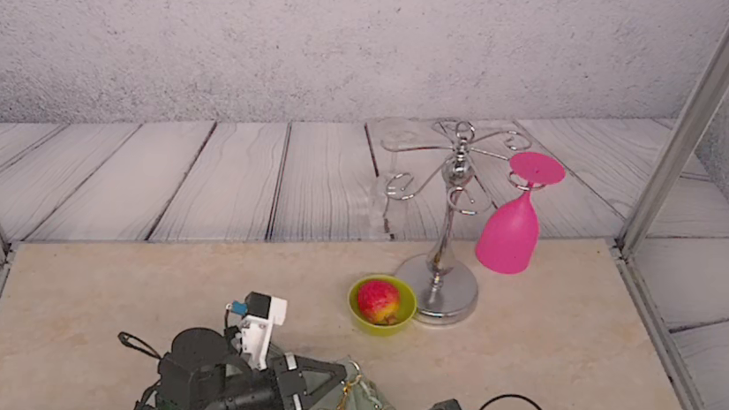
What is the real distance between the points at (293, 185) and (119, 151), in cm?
30.3
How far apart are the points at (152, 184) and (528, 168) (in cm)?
62.4
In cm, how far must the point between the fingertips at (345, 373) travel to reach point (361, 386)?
3.2
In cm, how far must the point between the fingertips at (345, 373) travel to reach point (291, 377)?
7.8
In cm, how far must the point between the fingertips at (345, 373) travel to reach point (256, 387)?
12.0
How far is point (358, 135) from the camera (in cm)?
108.9
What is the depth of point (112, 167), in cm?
114.2
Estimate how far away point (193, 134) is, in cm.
109.5
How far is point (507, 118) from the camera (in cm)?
107.3
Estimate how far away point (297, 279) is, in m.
1.186
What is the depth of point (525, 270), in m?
1.005
